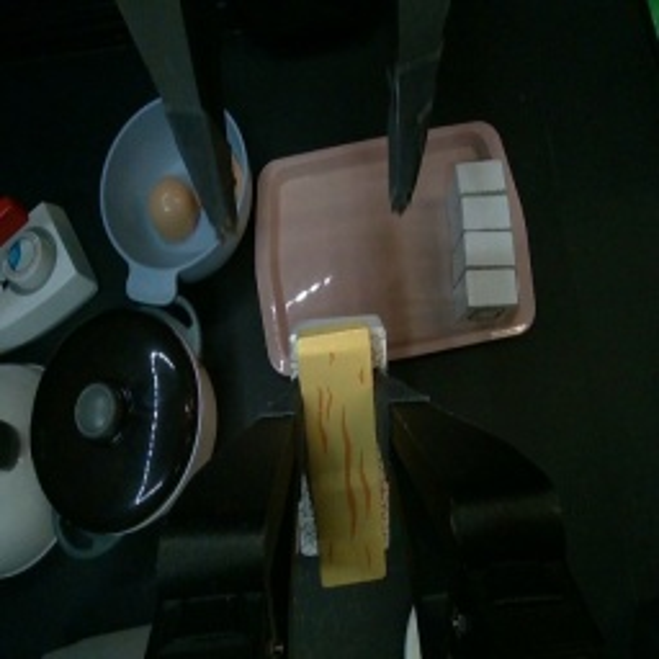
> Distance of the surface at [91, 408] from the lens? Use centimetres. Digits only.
29.9
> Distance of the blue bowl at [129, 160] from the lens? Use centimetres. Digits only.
40.3
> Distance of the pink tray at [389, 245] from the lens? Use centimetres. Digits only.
40.0
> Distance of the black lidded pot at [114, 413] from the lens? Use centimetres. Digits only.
30.0
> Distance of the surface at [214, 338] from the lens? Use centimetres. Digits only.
39.8
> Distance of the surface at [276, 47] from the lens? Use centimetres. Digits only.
45.0
